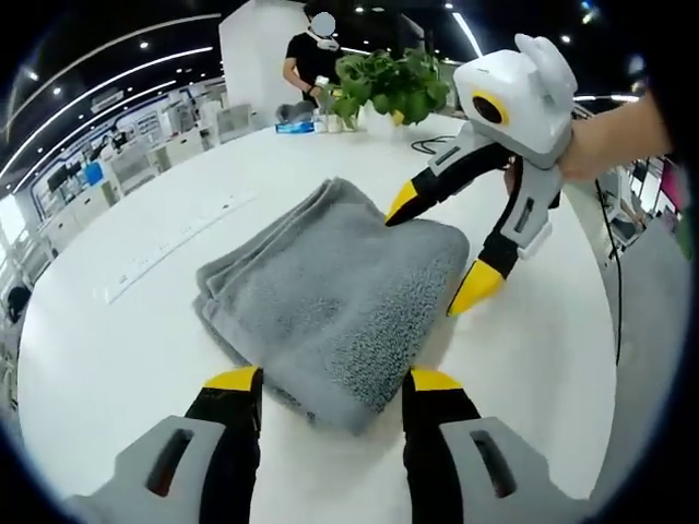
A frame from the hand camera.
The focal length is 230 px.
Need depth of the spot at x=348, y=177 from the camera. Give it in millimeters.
383 millimetres

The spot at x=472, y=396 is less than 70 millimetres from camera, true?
no

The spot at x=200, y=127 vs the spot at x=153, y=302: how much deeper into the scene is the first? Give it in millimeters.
1771 millimetres

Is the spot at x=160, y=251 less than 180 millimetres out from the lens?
no

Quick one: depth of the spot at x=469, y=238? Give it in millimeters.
251 millimetres

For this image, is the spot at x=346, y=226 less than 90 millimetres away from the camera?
no

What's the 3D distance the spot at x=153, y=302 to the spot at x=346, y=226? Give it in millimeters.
230 millimetres

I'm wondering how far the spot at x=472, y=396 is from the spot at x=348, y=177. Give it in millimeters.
365 millimetres

